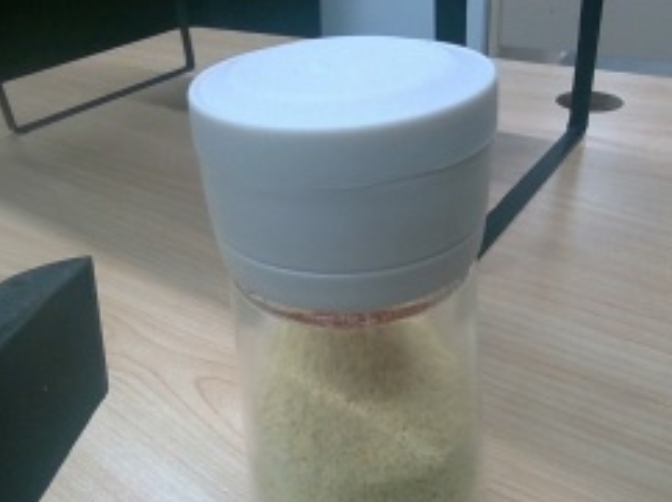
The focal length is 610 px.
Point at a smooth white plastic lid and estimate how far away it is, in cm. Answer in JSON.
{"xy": [345, 120], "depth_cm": 9.5}
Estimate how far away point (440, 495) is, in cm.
14.6
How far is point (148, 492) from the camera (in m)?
0.21
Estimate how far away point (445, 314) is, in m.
0.12
